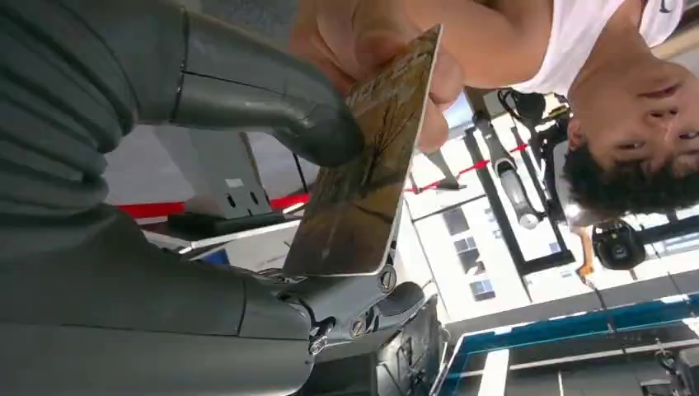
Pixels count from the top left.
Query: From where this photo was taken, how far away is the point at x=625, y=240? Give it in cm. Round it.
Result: 162 centimeters
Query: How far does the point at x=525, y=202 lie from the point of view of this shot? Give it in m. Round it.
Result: 1.68 meters
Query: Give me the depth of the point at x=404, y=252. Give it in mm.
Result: 5537 millimeters
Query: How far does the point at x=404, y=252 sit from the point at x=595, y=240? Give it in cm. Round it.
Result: 393 centimeters
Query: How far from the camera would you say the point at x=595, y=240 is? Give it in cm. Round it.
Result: 167 centimeters
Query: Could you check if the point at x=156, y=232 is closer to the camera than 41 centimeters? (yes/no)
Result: no
